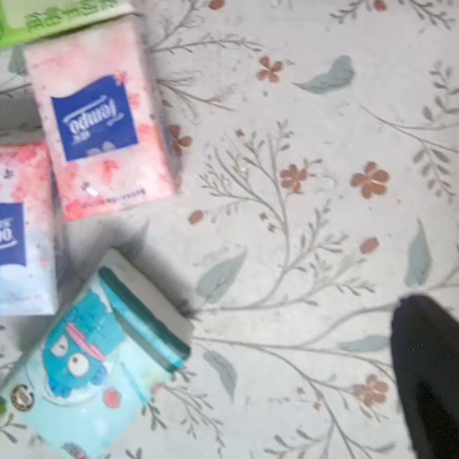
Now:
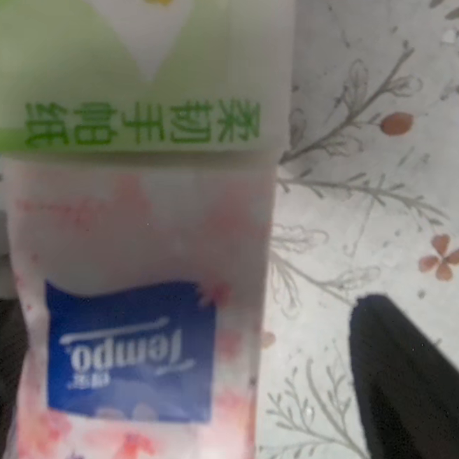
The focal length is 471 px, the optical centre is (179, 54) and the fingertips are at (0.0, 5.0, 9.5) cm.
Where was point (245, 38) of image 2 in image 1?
out of view
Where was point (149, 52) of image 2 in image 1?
out of view
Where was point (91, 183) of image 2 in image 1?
[59, 45]
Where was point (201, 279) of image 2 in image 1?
[114, 72]
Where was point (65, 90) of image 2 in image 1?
[37, 6]
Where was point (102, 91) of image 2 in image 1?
[51, 2]
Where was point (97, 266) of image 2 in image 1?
[70, 81]
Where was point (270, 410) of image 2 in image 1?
[203, 185]
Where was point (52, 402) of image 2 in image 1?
[67, 158]
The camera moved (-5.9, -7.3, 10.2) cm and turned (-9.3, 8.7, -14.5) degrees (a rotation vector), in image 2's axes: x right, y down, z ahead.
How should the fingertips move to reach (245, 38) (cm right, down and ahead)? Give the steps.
Match in image 1: out of view, so can't triangulate
Estimated depth ≈ 7.8 cm
Right of the camera = (x − centre x) × depth / focal length = (245 − 179) × 7.8 / 471 = 1.1 cm
Down from the camera = (y − centre y) × depth / focal length = (38 − 54) × 7.8 / 471 = -0.3 cm
From the fingertips = (right, down, depth) − fingertips = (1.1, -0.3, 7.8) − (0.0, 5.0, 9.5) = (1.1, -5.3, -1.7) cm
Is that point where the fingertips would close? no
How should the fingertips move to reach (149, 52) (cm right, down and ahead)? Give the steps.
Match in image 1: out of view, so can't triangulate
Estimated depth ≈ 7.7 cm
Right of the camera = (x − centre x) × depth / focal length = (149 − 179) × 7.7 / 471 = -0.5 cm
Down from the camera = (y − centre y) × depth / focal length = (52 − 54) × 7.7 / 471 = 0.0 cm
From the fingertips = (right, down, depth) − fingertips = (-0.5, 0.0, 7.7) − (0.0, 5.0, 9.5) = (-0.5, -5.0, -1.8) cm
Is that point where the fingertips would close? no
